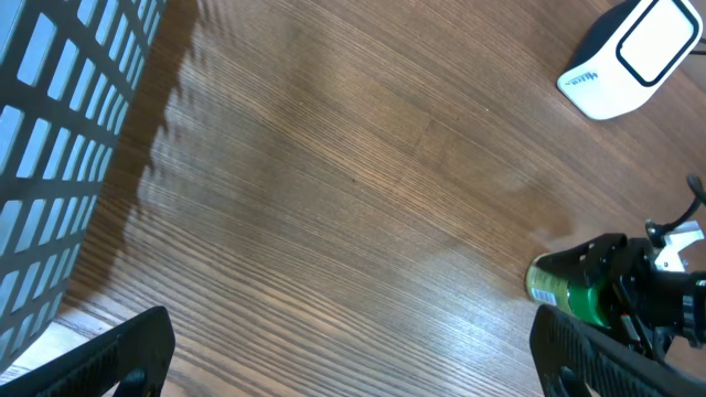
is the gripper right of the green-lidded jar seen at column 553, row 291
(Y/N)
N

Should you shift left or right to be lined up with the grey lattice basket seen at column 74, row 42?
left

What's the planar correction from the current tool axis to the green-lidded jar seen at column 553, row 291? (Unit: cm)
21.3 right and 18.3 down

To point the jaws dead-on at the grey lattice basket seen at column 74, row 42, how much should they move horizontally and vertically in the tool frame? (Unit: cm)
12.3 left and 6.6 up

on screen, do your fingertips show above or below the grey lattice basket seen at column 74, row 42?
below

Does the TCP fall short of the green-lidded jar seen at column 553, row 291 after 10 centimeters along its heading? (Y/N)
Y

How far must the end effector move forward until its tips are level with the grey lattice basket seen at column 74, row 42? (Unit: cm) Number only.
10.1

